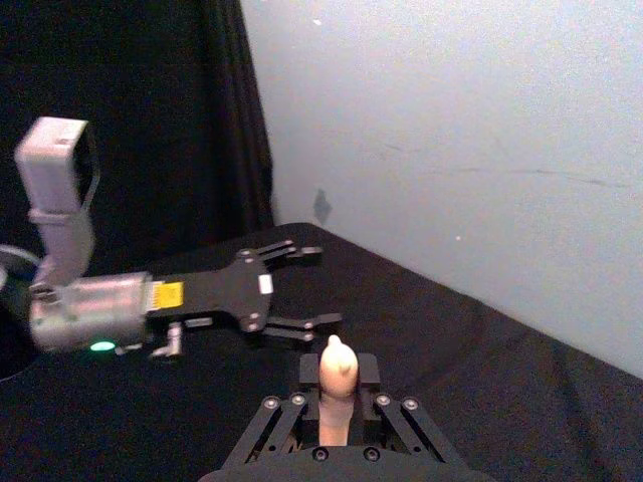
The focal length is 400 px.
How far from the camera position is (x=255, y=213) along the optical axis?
96.5 centimetres

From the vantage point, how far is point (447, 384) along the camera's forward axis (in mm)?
379

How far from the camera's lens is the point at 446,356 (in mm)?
414

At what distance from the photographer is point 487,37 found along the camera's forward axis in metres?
0.401

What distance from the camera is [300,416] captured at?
0.128 metres

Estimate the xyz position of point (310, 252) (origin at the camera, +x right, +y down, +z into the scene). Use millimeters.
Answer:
(-8, 10, 358)

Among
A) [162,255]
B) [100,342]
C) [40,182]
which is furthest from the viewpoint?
[162,255]

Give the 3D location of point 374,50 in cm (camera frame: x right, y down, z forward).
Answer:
(7.5, -26.3, 54.1)

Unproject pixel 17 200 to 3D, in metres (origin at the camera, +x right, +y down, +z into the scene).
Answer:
(-0.590, -0.080, 0.766)

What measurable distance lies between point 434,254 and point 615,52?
0.306 metres

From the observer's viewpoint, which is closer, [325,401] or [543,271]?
[325,401]

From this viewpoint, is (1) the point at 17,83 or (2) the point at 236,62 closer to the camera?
(1) the point at 17,83

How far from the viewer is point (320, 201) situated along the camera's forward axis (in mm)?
786

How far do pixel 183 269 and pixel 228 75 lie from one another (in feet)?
1.426

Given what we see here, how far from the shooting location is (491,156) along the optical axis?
436 mm

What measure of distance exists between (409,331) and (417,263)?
156 mm

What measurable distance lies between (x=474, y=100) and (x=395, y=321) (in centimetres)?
26.9

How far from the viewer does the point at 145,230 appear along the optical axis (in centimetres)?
90.7

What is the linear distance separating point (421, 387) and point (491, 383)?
0.066m

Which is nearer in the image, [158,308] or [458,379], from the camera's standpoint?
[158,308]

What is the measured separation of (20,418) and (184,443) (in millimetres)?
173

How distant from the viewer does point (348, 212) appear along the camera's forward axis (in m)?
0.716

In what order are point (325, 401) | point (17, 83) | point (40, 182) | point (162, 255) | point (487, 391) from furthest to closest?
point (162, 255)
point (17, 83)
point (487, 391)
point (40, 182)
point (325, 401)
